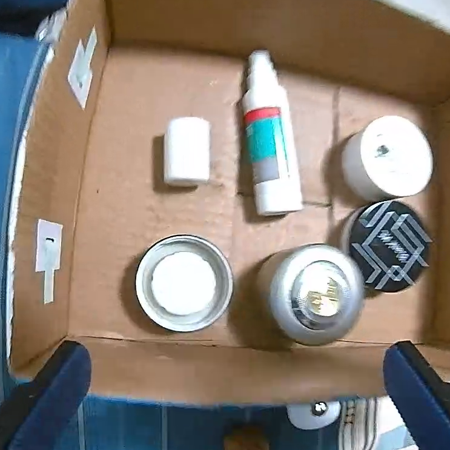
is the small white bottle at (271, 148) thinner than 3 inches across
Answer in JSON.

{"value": true}

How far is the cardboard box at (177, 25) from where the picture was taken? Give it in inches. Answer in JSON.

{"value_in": 9.9}

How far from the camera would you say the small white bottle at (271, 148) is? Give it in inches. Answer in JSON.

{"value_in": 10.5}

